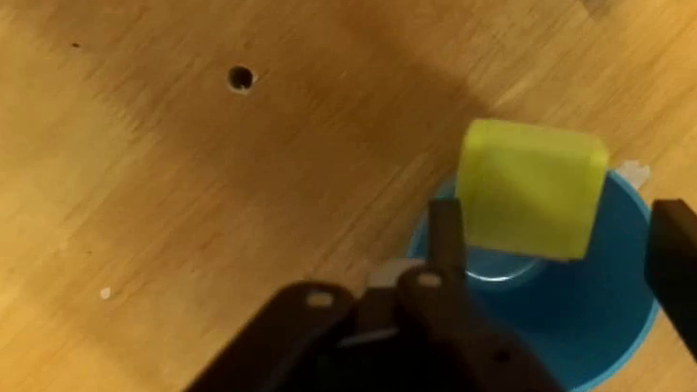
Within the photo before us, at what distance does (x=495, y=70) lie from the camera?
0.281 metres

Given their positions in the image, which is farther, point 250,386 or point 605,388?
point 605,388

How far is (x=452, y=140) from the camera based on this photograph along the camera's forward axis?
287mm

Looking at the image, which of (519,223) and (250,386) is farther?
(519,223)

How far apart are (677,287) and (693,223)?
15 millimetres

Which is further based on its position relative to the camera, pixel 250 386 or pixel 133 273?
pixel 133 273

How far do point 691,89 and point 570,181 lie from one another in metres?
0.135

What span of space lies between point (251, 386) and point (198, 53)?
0.212 meters

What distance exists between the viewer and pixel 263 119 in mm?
291

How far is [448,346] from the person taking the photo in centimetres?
9.6

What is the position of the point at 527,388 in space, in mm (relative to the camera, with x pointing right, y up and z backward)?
(23, -25, -87)

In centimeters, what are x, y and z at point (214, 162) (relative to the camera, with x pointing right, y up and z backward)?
(-5.4, 1.4, -29.5)

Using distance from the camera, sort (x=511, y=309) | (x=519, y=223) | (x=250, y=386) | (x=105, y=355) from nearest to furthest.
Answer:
1. (x=250, y=386)
2. (x=519, y=223)
3. (x=511, y=309)
4. (x=105, y=355)

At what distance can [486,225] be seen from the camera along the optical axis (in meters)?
0.183

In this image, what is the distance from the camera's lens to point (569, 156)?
6.81 inches

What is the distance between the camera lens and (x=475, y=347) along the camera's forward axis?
0.314 feet

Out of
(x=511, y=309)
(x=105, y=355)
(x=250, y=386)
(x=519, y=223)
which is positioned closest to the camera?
(x=250, y=386)

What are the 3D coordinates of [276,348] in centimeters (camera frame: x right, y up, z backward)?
(-1.0, -2.3, -10.5)

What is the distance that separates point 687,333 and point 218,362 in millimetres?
96

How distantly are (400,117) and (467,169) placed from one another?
11.0 cm

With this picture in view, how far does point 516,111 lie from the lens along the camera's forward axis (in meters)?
0.283

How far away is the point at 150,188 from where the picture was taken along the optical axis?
299 millimetres
